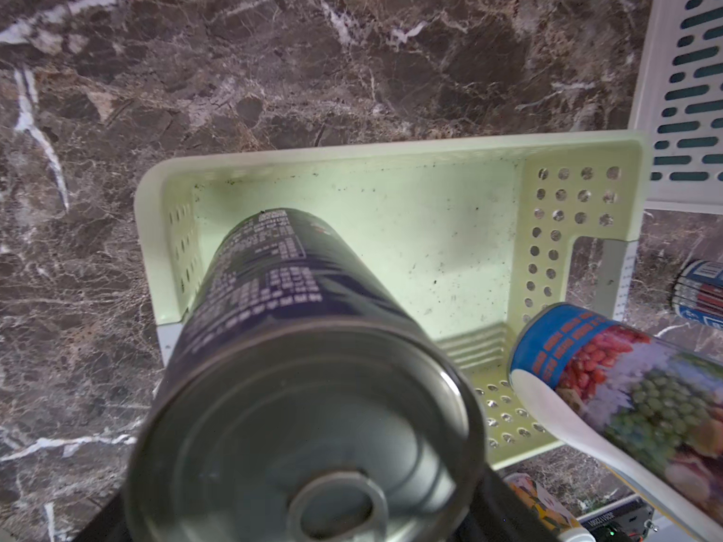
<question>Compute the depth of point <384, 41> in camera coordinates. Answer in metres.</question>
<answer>~0.220 m</answer>
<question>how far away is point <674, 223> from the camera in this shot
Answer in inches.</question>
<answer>~15.4 in</answer>
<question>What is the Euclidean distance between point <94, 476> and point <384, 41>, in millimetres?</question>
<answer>~361 mm</answer>
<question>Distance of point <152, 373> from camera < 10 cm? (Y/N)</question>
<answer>N</answer>
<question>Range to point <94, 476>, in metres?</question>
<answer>~0.210 m</answer>
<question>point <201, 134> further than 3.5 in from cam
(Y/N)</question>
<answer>Y</answer>
